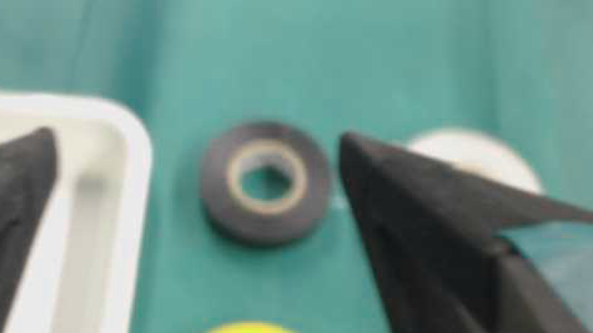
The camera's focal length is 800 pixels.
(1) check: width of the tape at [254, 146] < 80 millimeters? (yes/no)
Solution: yes
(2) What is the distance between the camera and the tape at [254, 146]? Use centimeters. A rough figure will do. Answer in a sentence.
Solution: Measured from the camera, the tape at [254, 146] is 40 centimeters away.
